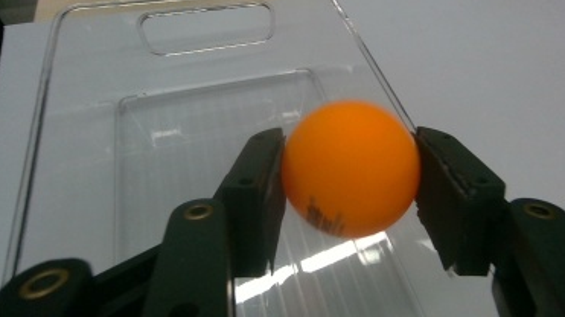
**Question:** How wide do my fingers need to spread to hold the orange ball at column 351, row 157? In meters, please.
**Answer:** 0.035 meters

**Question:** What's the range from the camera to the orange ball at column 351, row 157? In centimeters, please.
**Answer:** 7.8 centimeters

